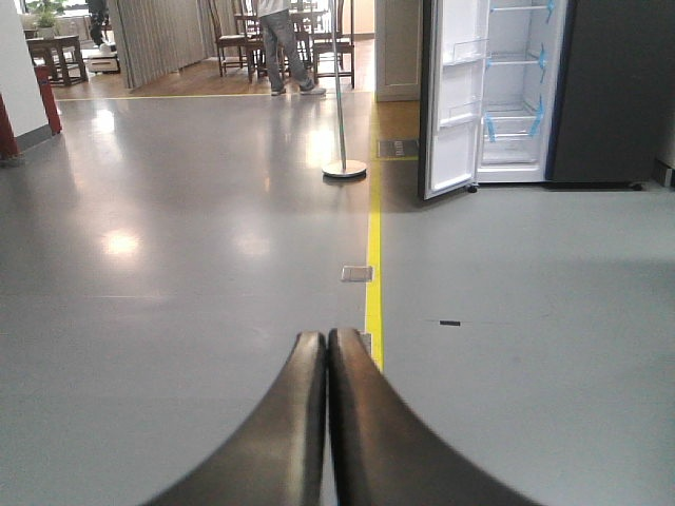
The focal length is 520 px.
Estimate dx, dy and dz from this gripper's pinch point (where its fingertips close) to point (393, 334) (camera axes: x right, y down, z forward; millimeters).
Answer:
(215, 293, 1513)

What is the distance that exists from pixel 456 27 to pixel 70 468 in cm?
211.6

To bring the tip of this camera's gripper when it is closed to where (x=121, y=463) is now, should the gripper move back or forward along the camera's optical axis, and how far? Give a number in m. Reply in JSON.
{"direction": "forward", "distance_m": 1.112}

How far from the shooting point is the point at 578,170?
2.63 meters

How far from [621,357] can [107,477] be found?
137.7cm

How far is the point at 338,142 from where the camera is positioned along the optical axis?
3.74m

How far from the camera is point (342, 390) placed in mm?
90

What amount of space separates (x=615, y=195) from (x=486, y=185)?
60.4cm

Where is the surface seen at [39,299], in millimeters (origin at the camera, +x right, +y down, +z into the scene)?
(-1054, 252, 1940)

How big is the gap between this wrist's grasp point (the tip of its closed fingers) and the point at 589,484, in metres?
1.26

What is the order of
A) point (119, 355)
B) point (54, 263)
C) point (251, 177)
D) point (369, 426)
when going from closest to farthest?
point (369, 426)
point (119, 355)
point (54, 263)
point (251, 177)

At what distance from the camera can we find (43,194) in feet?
9.90

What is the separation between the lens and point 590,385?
1395mm

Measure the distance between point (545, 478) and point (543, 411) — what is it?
204 millimetres

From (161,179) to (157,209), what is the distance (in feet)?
1.62

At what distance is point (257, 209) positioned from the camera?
2669 mm

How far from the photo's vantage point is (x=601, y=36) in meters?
2.36

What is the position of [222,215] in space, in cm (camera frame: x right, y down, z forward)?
(-51.5, -8.0, 260.3)

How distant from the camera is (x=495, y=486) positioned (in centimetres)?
6.1

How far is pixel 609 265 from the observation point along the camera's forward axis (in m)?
1.96

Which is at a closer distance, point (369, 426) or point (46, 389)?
point (369, 426)

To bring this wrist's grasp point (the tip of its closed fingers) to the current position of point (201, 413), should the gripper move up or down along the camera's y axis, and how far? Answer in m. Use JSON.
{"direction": "down", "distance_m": 0.443}

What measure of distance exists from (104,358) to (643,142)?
2.54m

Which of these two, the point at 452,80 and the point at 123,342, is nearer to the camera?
the point at 123,342

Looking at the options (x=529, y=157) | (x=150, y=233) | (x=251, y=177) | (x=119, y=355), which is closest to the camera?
(x=119, y=355)

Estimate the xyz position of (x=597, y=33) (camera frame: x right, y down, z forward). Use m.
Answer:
(1.220, -0.892, 2.353)

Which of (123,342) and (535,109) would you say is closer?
(123,342)
